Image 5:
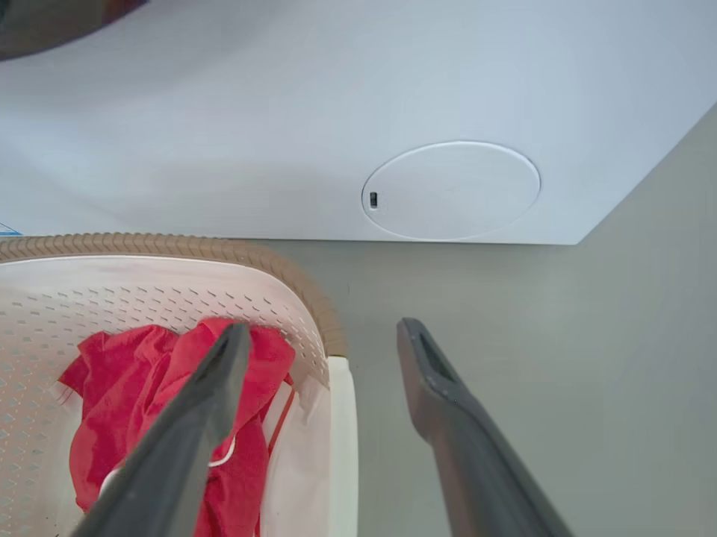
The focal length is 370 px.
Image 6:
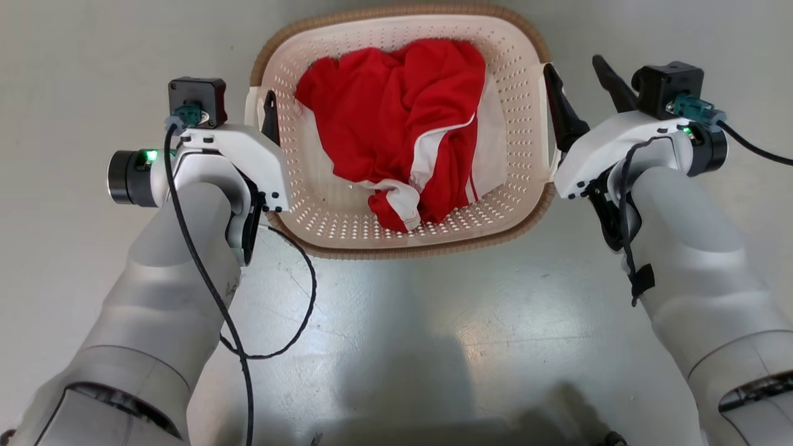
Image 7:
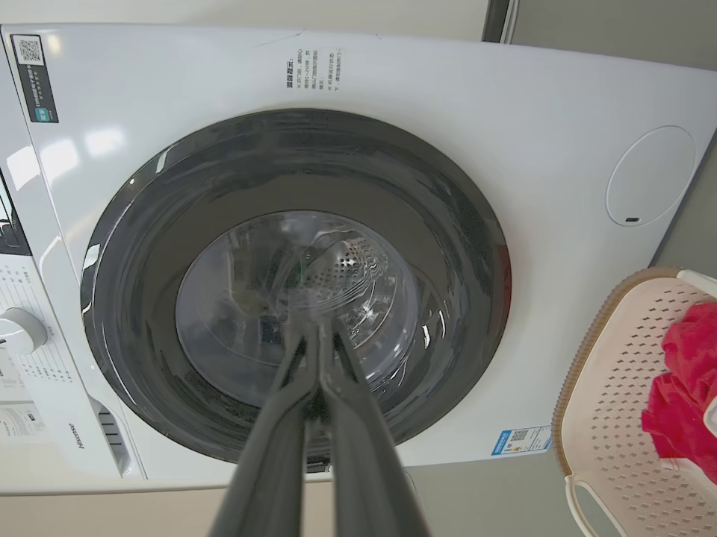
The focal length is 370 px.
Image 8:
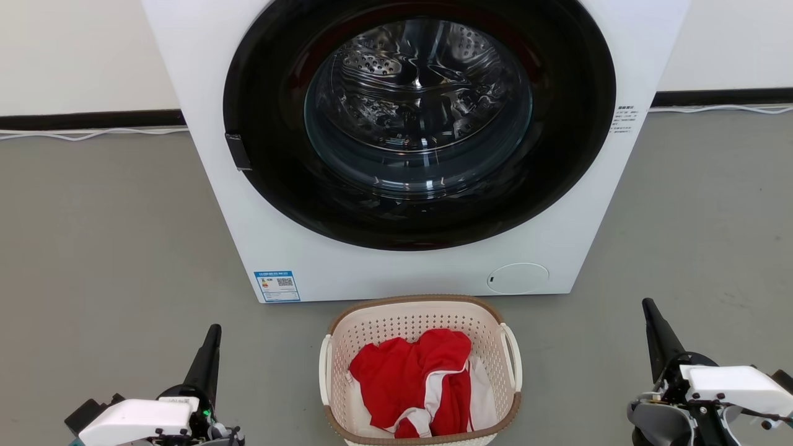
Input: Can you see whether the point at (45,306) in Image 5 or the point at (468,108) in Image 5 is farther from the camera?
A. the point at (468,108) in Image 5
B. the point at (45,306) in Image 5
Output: B. the point at (45,306) in Image 5
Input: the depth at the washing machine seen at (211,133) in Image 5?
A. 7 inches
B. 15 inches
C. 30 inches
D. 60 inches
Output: A. 7 inches
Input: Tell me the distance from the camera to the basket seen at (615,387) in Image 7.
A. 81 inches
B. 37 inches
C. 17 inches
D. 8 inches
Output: C. 17 inches
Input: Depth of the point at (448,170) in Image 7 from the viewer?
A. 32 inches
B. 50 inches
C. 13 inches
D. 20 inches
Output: C. 13 inches
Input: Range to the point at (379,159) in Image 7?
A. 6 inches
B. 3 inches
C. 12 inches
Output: C. 12 inches
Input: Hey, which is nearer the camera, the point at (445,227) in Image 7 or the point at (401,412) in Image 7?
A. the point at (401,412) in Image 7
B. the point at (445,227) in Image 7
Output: B. the point at (445,227) in Image 7
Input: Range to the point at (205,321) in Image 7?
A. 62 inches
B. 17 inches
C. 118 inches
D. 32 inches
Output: B. 17 inches
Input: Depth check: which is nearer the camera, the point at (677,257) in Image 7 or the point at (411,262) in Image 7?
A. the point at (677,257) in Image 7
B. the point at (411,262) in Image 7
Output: B. the point at (411,262) in Image 7
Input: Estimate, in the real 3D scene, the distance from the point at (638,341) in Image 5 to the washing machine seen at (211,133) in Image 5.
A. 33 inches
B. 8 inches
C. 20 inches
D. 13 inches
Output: D. 13 inches
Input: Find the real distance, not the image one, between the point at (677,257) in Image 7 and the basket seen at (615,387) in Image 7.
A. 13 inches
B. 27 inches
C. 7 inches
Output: C. 7 inches
